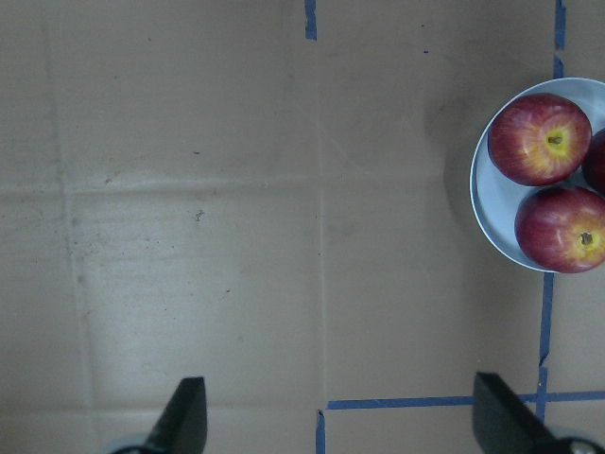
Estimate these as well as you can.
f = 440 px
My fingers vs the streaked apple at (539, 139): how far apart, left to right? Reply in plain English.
Around 17.5 centimeters to the right.
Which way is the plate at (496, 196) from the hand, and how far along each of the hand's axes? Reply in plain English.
About 16.9 centimeters to the right, 6.1 centimeters up and 26.7 centimeters forward.
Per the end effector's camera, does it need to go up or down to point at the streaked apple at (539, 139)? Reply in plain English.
Needs to go up.
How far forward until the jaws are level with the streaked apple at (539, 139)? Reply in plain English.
Something like 20.6 centimeters.
